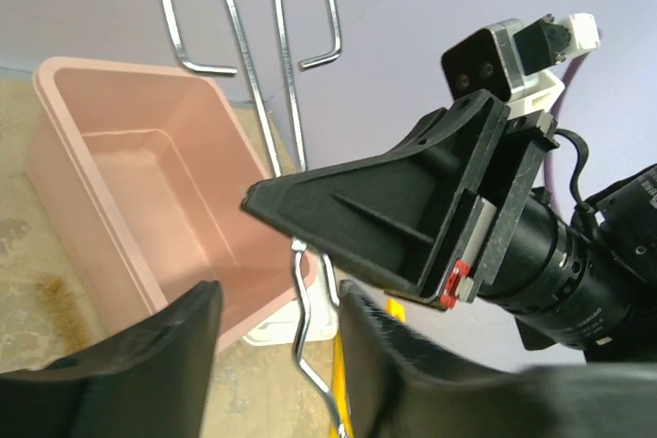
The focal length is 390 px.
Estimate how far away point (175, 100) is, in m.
0.479
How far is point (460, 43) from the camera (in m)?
0.218
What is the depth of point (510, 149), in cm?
17.7
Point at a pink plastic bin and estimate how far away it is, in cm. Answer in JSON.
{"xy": [143, 163], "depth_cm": 52.9}
